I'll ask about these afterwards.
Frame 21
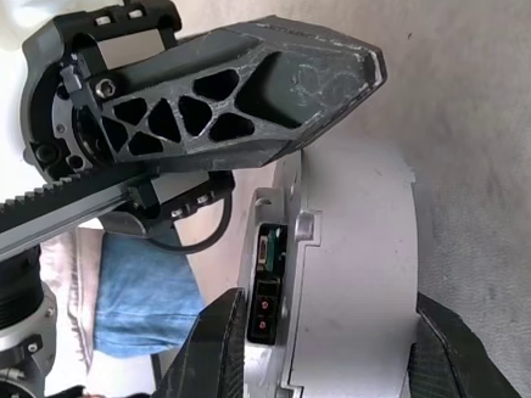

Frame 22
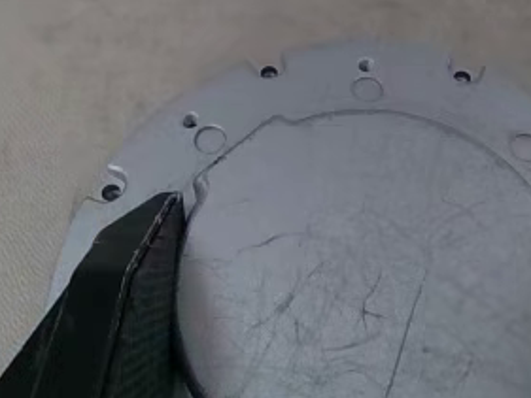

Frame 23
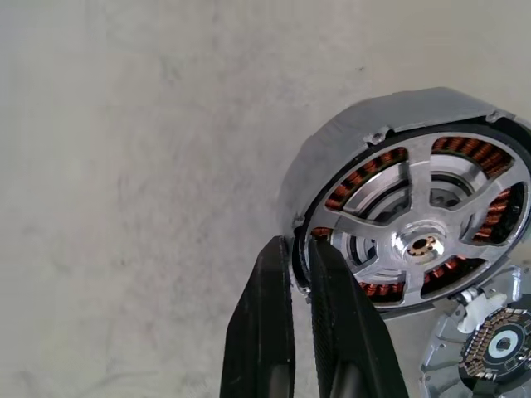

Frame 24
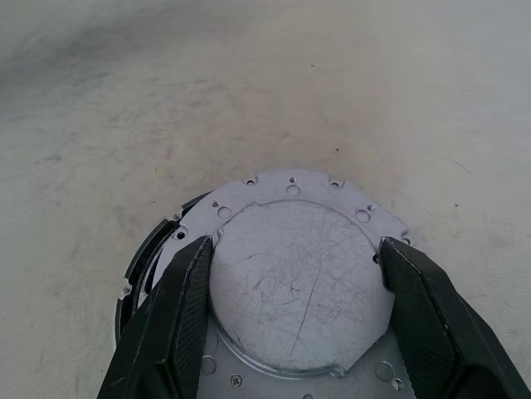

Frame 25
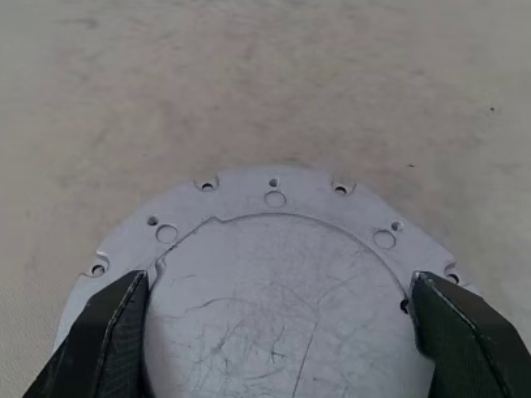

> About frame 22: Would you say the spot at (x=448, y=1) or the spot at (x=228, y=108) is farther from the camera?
The spot at (x=448, y=1)
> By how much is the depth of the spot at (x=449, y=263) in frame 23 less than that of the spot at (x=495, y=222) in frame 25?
4.4 centimeters
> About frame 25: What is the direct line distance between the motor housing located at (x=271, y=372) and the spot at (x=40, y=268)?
8.5 centimeters
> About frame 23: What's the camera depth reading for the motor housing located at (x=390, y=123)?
9.3 centimeters
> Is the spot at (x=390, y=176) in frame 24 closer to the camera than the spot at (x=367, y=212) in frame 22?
No
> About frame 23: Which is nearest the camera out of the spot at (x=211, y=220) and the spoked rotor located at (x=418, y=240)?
The spoked rotor located at (x=418, y=240)
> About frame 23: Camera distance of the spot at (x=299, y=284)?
10.7 centimeters
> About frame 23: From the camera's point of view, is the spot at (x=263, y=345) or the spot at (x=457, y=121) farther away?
The spot at (x=457, y=121)
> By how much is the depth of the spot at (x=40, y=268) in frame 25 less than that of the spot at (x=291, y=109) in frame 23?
7.2 centimeters
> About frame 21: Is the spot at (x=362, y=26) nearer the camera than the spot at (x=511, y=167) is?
No
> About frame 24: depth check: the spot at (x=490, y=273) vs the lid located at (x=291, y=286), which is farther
The spot at (x=490, y=273)
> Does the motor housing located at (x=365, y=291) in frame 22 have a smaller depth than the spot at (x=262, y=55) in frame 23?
Yes
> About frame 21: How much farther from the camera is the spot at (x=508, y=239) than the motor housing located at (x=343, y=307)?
2.2 centimeters
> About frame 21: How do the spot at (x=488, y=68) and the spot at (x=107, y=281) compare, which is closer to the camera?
The spot at (x=488, y=68)
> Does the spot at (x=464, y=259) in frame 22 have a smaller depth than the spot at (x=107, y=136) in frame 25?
Yes
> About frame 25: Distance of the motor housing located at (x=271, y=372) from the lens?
9.2 centimeters
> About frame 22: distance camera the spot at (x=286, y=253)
10.0 centimeters
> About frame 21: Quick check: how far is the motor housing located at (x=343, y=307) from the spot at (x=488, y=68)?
7.3 centimeters
